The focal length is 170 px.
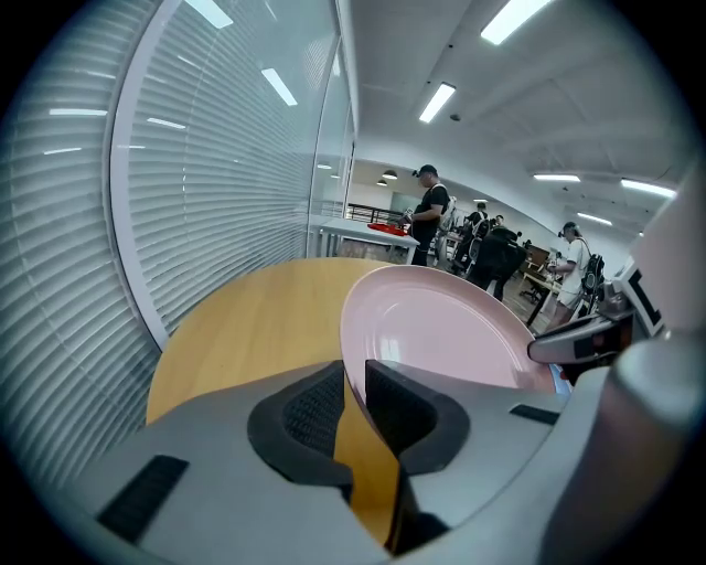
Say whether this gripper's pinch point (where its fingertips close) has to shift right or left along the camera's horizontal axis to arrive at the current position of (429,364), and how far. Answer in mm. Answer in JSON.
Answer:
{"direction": "right", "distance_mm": 65}

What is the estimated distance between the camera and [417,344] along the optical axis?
14.8 centimetres

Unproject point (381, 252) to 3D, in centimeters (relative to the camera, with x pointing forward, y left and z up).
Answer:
(428.4, -76.4, 77.5)

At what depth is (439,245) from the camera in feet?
6.732

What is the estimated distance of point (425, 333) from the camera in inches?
6.13

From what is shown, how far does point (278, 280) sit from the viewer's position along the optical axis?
520 millimetres

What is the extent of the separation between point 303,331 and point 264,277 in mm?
294

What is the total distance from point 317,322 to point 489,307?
32.7cm

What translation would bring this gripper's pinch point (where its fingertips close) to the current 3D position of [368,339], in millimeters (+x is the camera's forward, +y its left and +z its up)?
(31, -7, 3)

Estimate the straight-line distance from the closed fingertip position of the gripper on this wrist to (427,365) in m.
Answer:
0.074

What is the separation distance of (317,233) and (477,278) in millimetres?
1664

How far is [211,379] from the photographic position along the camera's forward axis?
200 mm

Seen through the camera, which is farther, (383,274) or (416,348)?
(383,274)

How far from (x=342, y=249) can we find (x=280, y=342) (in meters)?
3.712

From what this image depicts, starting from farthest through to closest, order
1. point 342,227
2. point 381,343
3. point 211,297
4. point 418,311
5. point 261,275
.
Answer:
point 342,227 → point 261,275 → point 211,297 → point 418,311 → point 381,343

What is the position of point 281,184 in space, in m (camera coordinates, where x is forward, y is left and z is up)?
(0.708, 0.338, 0.470)

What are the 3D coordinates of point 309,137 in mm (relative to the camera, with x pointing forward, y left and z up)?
(832, 263, 900)

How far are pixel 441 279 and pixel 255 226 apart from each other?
0.668m

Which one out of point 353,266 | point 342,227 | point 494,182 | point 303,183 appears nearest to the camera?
point 353,266

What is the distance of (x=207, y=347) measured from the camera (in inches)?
9.89

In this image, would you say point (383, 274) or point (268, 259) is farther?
point (268, 259)

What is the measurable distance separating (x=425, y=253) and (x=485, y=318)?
6.827 feet

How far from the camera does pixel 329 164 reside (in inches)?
57.15

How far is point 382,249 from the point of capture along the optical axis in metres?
4.513

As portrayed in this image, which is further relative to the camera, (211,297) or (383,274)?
(211,297)

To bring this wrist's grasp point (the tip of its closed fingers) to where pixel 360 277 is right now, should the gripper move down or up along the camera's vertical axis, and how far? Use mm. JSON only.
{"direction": "up", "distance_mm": 70}

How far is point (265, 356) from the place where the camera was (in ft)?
0.871
